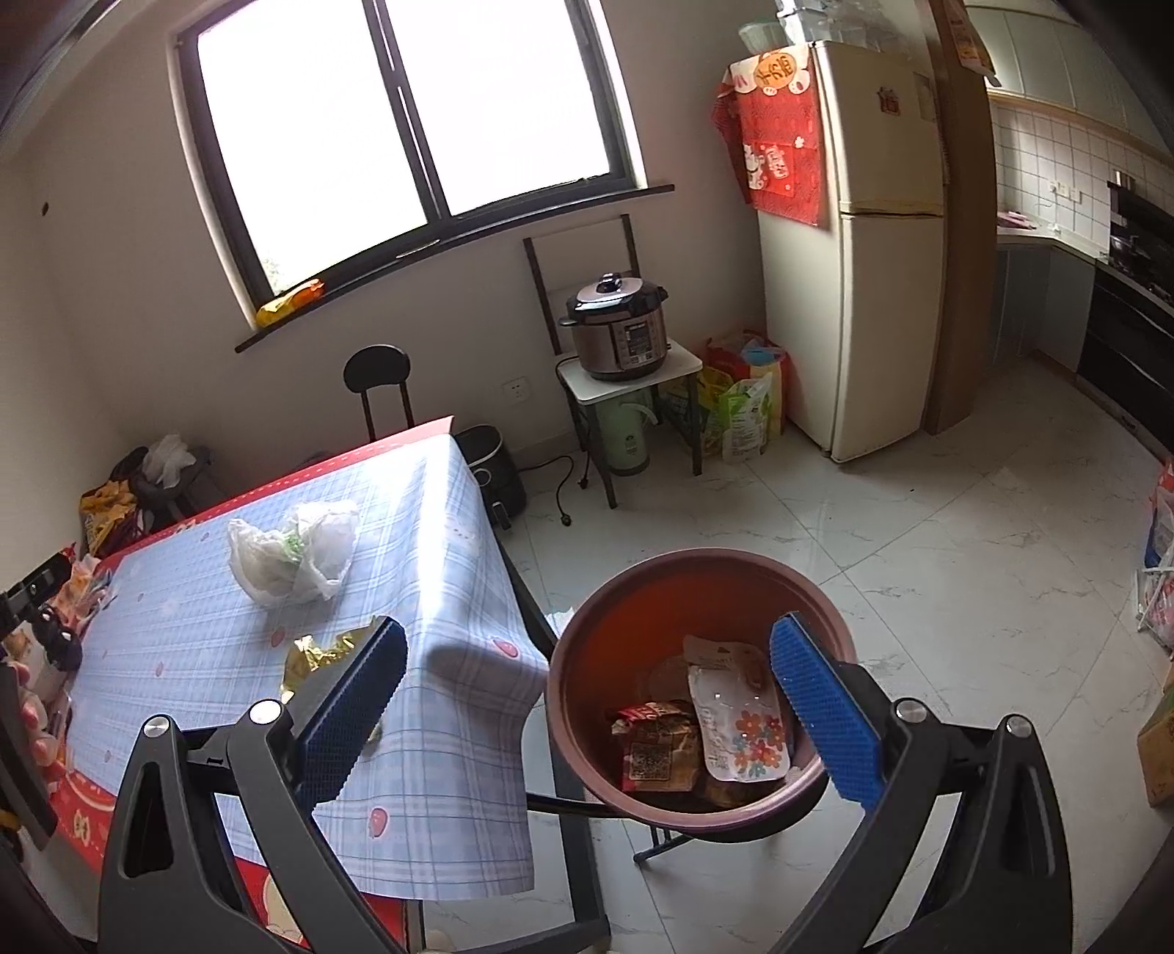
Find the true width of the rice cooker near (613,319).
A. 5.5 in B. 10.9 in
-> B.
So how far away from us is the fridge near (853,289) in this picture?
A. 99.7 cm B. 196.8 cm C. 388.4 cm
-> A.
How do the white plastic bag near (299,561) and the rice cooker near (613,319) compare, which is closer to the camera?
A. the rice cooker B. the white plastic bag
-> B.
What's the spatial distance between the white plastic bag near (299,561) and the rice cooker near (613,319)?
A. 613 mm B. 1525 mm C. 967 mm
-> C.
